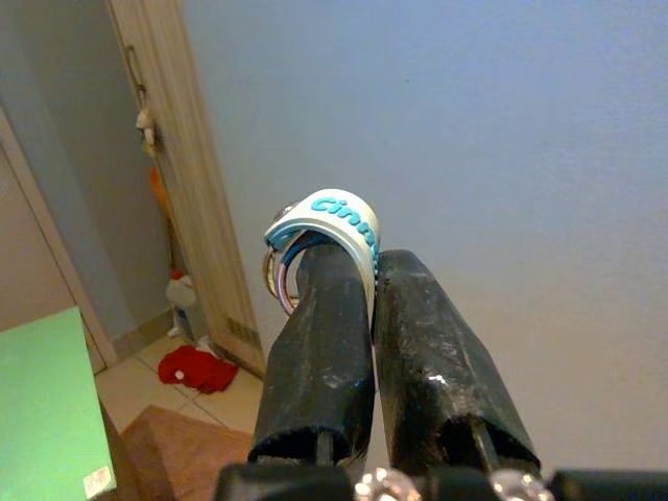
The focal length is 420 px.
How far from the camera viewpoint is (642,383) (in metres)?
0.329

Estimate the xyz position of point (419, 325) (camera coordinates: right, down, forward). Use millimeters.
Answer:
(13, 12, 66)

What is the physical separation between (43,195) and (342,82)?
3.459 feet

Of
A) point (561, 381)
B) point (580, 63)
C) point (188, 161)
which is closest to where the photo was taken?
point (580, 63)

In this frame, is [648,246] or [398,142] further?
[398,142]

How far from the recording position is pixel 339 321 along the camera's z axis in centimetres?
6.5

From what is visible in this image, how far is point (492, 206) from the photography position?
35.8 cm

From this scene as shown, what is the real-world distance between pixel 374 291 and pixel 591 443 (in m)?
0.400

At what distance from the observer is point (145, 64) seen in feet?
2.874

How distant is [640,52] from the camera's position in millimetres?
258

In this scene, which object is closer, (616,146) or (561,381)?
(616,146)

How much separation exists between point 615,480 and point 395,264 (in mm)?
48

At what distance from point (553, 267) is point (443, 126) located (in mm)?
148

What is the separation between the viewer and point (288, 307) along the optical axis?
0.089m

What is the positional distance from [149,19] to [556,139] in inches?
31.84

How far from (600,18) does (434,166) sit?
156mm

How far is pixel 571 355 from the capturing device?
0.359 m

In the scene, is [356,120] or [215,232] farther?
[215,232]

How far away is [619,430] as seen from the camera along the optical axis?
35.3 cm

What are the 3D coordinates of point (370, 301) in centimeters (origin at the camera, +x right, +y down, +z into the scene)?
(0.7, 1.1, 8.2)

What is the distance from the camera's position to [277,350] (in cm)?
6.6

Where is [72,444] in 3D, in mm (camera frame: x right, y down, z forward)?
(-316, 240, 510)

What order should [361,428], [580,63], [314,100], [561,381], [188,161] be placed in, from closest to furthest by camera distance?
[361,428] → [580,63] → [561,381] → [314,100] → [188,161]
